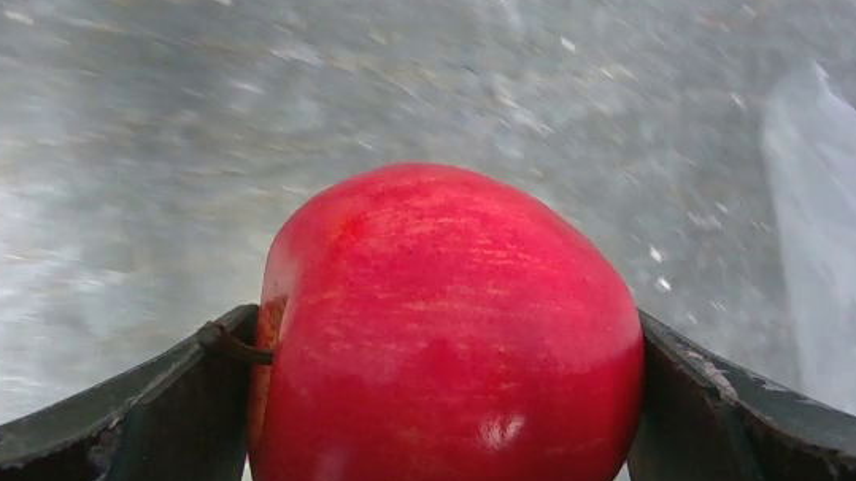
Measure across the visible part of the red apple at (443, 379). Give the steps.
Actual size ≈ 6.4 cm
Endpoints: (273, 362), (638, 399)
Apparent size = √((638 - 273)² + (399 - 362)²) = 367 px
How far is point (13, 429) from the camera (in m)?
0.08
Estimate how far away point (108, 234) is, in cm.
25.0
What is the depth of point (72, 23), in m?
0.23
